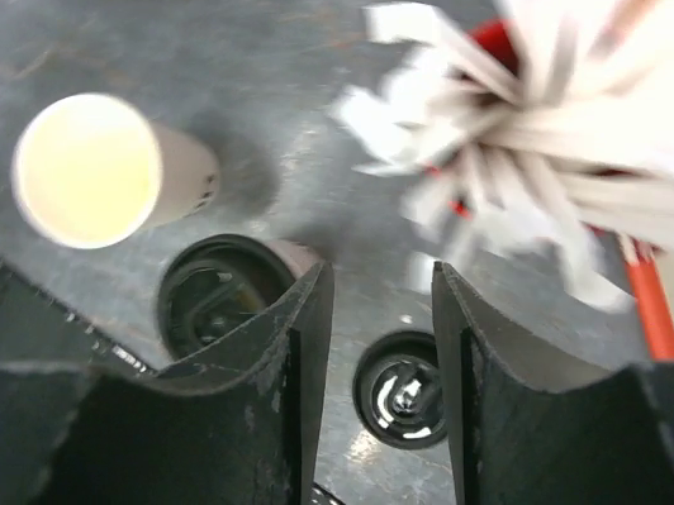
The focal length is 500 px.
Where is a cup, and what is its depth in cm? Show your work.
Position in the image: (100, 172)
Endpoints: (83, 94), (136, 231)
Apparent span = √((136 - 83)² + (231 - 94)²) = 147 px
Actual span ≈ 8.5 cm
Depth = focal length · actual span / apparent span = 500 · 8.5 / 147 = 28.9 cm
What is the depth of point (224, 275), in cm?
25.9
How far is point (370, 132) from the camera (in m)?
0.17
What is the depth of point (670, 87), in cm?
17.3
